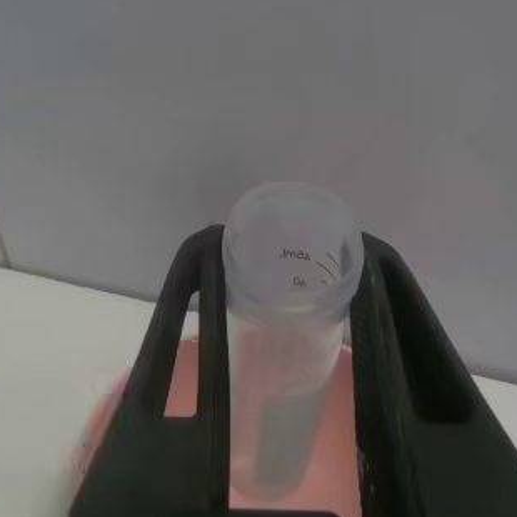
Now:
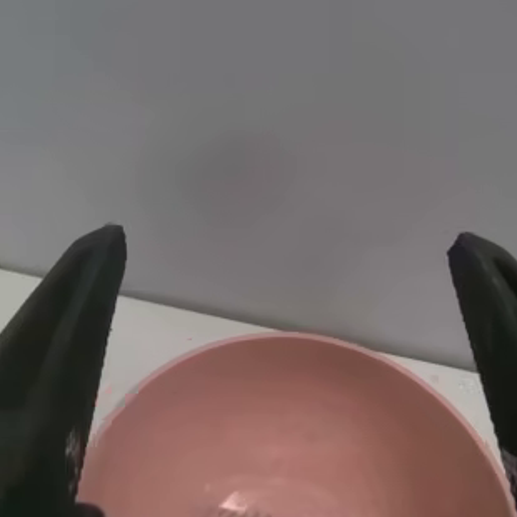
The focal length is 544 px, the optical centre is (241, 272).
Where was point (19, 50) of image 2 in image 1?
[37, 82]
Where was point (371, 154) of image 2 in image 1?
[334, 174]
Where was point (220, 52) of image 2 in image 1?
[207, 88]
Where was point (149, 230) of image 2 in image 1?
[146, 237]
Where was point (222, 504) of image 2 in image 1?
hidden
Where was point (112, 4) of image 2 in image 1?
[117, 47]
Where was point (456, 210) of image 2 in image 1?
[408, 223]
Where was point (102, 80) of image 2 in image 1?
[107, 109]
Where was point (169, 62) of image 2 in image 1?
[164, 95]
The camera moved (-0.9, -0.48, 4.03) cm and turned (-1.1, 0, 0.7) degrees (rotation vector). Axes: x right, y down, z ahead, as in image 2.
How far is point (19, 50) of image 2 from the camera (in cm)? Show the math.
Same point in image 1: (37, 82)
Lens distortion: small
Corrected for the turn = (37, 82) rotated by (1.1, 0, -0.7) degrees = (33, 73)
Shift in y = 73 - 50 = 23 px
Pixels from centre = 73 - 272 = -199 px
Depth = (focal length × move down - pixels from centre × move ahead) / shift = (544 × (-0.48) - (-199) × 4.03) / 23 = (-261.12 - (-801.97)) / 23 = 540.85 / 23 = 23.5 cm
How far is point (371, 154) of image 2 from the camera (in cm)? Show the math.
Same point in image 1: (334, 174)
Lens distortion: small
Corrected for the turn = (334, 174) rotated by (1.1, 0, -0.7) degrees = (333, 162)
Shift in x = 333 - 371 = -38 px
Pixels from centre = 333 - 241 = 92 px
Depth = (focal length × move right - pixels from centre × move ahead) / shift = (544 × (-0.9) - 92 × 4.03) / (-38) = (-489.6 - 370.76) / (-38) = -860.36 / (-38) = 22.6 cm
